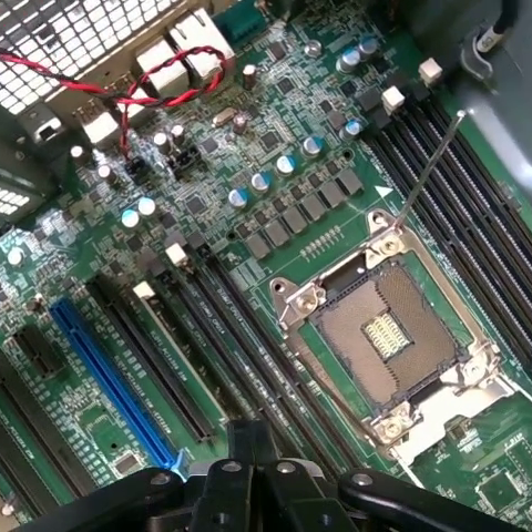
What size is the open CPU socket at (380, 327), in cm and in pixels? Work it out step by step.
Physical span ≈ 8.8 cm
Opposite edges: (336, 264), (449, 426)
Span in pixels = √((449 − 336)² + (426 − 264)²) = 198 px
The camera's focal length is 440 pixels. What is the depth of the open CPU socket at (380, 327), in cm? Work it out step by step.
Distance = focal length × physical span / span in pixels = 440 × 8.8 / 198 = 19.6 cm
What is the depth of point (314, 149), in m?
0.195
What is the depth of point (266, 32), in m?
0.203
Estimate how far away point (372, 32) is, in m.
0.203
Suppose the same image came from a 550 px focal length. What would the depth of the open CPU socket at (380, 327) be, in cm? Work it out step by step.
Distance = focal length × physical span / span in pixels = 550 × 8.8 / 198 = 24.4 cm
